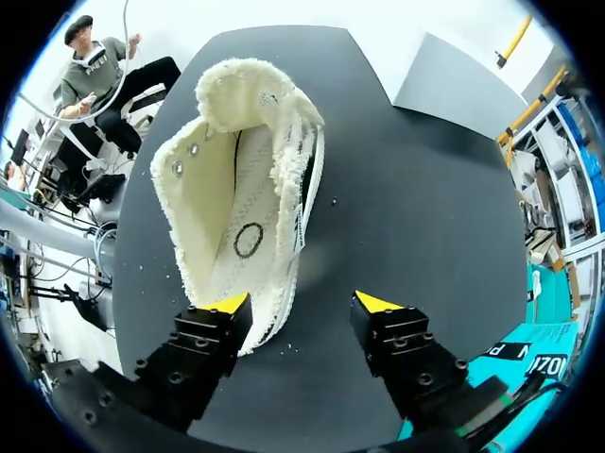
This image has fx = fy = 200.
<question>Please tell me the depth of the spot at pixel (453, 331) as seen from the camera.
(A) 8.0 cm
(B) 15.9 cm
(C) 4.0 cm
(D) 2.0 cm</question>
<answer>B</answer>
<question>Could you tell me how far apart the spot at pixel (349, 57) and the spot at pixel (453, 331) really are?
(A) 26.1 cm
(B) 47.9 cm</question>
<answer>B</answer>
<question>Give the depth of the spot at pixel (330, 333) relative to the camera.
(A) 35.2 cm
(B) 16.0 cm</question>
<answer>B</answer>
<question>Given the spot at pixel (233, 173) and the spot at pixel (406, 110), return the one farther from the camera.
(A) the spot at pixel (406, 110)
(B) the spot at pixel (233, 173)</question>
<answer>A</answer>
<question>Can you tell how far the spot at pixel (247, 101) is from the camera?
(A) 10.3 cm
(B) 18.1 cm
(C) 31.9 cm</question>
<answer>A</answer>
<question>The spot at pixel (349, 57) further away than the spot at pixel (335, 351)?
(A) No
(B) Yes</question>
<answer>B</answer>
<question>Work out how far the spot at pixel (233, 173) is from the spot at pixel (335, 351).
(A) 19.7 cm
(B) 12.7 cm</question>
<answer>A</answer>
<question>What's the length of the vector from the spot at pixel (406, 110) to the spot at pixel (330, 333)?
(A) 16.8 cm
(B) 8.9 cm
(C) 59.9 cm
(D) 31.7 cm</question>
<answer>D</answer>
